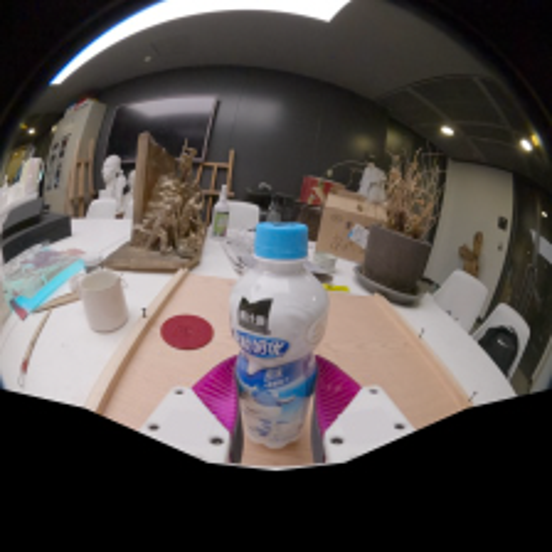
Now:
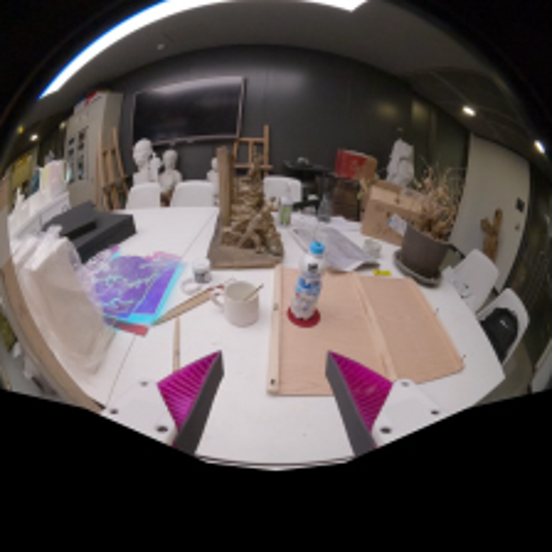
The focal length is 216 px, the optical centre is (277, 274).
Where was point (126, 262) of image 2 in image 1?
[44, 254]
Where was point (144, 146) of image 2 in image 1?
[113, 162]
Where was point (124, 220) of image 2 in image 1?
[60, 219]
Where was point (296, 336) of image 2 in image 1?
[158, 360]
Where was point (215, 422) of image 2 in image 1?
out of view
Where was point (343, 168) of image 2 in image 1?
[308, 195]
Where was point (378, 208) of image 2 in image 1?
[336, 217]
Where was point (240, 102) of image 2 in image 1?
[209, 123]
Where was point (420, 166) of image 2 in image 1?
hidden
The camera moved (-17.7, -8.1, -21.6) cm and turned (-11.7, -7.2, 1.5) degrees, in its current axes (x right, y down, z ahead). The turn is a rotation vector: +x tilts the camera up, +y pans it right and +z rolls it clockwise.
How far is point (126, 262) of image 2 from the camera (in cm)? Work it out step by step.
Same point in image 1: (44, 254)
Lens distortion: too large to triangulate
Depth by eye ~ 62.9 cm
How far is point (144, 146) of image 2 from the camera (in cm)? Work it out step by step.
Same point in image 1: (113, 162)
Lens distortion: too large to triangulate
Depth by eye ~ 180.5 cm
